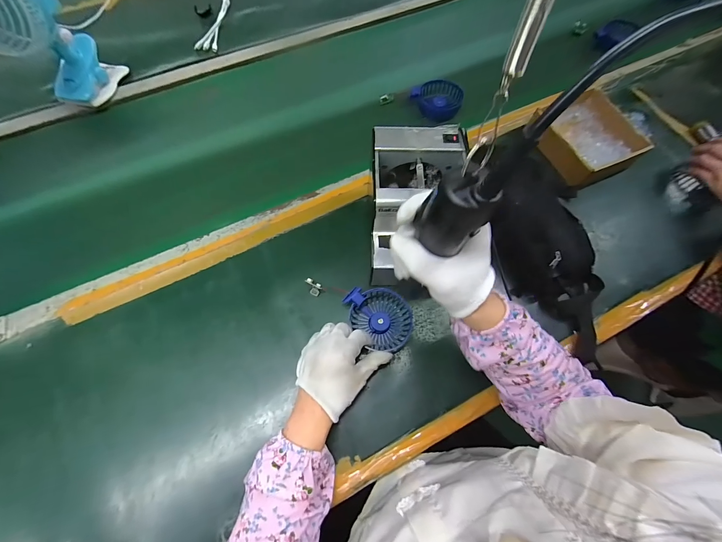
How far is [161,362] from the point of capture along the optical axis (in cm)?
43.6

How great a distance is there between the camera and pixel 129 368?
1.420ft

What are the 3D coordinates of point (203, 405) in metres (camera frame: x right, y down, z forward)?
(-0.214, 0.184, 0.415)

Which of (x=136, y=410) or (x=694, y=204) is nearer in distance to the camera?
(x=136, y=410)

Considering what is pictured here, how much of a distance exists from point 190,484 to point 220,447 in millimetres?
50

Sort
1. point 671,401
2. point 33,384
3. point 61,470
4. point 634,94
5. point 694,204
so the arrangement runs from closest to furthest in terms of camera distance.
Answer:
1. point 61,470
2. point 33,384
3. point 694,204
4. point 634,94
5. point 671,401

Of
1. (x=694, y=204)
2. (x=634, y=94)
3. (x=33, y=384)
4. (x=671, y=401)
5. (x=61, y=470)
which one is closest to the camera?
(x=61, y=470)

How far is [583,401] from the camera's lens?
0.882ft

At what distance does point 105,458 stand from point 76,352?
15.6 centimetres

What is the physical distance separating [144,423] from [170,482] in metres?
0.083

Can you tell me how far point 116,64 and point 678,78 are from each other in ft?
3.615

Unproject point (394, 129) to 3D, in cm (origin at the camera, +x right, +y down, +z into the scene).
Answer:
(4.3, -18.2, 39.4)

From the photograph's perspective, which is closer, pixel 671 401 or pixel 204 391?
pixel 204 391

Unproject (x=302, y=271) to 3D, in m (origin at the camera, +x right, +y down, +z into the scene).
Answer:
(-0.093, 0.000, 0.480)

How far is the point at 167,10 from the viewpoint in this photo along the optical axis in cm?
71.1

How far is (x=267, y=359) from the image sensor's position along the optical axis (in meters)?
0.434

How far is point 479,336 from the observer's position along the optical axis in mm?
302

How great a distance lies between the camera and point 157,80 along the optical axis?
64.0 cm

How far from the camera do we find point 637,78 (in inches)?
21.91

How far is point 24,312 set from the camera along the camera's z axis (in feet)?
1.479

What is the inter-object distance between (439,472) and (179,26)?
0.998 meters

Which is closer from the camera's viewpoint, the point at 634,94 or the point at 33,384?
the point at 33,384

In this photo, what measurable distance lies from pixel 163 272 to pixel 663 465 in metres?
0.603
